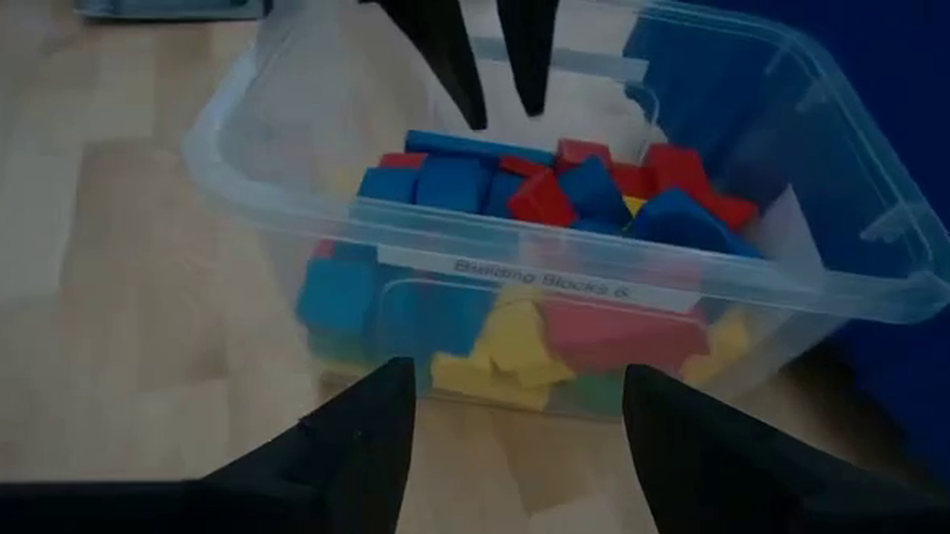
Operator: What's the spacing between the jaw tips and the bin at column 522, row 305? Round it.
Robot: approx. 9 centimeters
